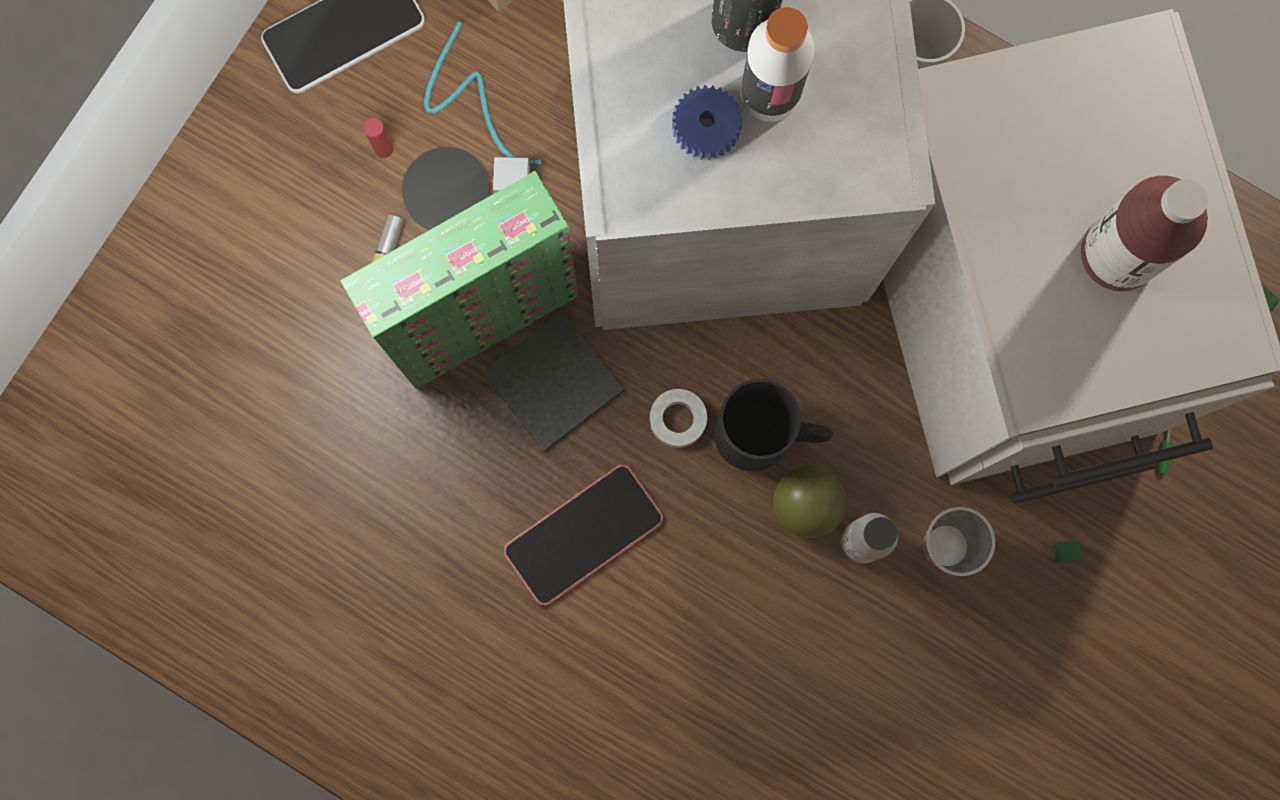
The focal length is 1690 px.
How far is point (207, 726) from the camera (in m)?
2.312
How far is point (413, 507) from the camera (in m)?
1.704
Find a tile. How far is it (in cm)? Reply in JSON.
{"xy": [552, 381], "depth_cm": 171.4}
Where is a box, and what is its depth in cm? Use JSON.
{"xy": [468, 281], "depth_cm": 143.8}
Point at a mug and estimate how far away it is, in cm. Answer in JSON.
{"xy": [761, 425], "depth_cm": 171.4}
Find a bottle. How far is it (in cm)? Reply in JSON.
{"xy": [869, 538], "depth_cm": 157.3}
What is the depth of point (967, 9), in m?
2.467
